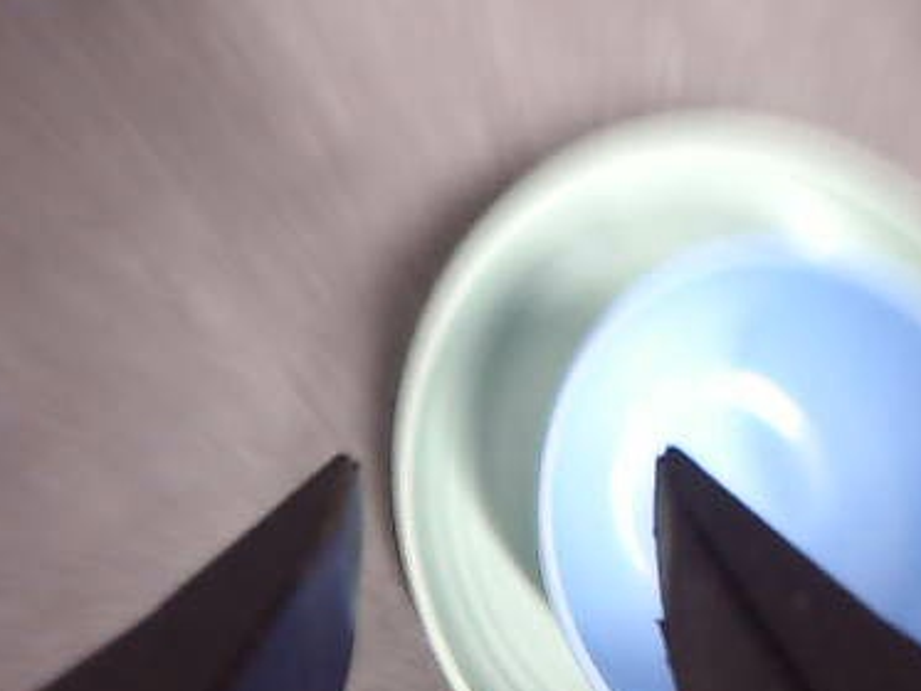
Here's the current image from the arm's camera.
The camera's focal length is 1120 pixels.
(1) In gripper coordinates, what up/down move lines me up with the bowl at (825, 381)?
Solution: 3.7 inches down
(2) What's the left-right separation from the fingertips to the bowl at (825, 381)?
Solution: 3.7 inches right
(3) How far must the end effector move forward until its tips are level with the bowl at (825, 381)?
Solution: 7.6 inches
